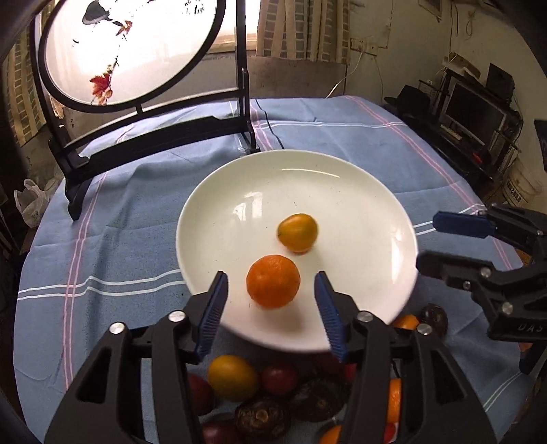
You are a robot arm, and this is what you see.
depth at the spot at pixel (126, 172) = 30.9 centimetres
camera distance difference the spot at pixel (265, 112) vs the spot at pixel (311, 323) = 27.3 centimetres
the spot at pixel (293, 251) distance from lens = 21.2 centimetres
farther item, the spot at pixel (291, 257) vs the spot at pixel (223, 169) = The spot at pixel (223, 169)
